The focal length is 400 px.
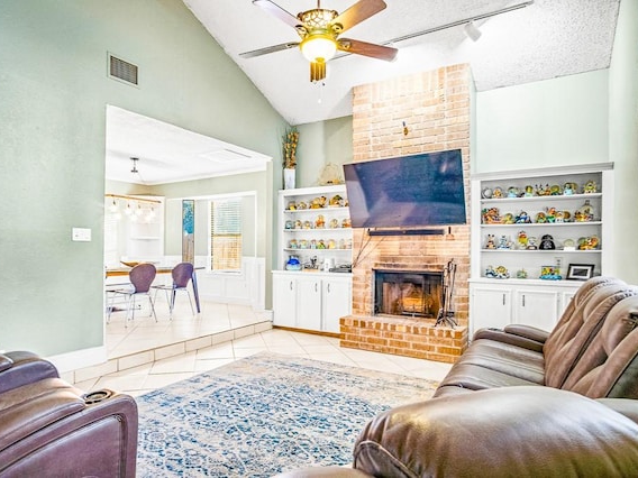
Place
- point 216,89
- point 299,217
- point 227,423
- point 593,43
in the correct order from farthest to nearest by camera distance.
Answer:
1. point 299,217
2. point 216,89
3. point 593,43
4. point 227,423

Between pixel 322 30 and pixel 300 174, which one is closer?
pixel 322 30

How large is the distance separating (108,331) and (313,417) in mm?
3515

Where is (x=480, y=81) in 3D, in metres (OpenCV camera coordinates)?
(1.94, -1.90, 4.83)

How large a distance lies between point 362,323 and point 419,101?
2784 mm

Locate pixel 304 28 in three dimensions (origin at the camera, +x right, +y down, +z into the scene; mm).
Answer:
(-102, -1512, 2852)

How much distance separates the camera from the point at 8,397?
5.85 feet

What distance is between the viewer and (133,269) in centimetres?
555

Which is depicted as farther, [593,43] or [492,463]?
[593,43]

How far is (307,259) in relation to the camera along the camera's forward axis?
6.15 metres

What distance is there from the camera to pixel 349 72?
507 centimetres

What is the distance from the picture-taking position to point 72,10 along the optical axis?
346 cm

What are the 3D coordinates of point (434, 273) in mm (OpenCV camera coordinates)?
(1373, 410, 4787)

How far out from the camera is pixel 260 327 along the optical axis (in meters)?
5.66

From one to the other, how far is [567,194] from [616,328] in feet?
11.7

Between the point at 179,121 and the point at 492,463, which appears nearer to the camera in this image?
the point at 492,463

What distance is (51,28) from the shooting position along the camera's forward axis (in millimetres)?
3325

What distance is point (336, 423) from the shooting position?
2711 millimetres

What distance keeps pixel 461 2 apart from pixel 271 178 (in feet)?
10.7

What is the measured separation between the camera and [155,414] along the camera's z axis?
9.21ft

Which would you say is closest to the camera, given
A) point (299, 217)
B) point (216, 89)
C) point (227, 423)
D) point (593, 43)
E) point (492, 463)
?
point (492, 463)

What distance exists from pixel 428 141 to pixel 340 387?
9.92 feet

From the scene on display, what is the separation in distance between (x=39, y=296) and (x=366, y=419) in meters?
2.83
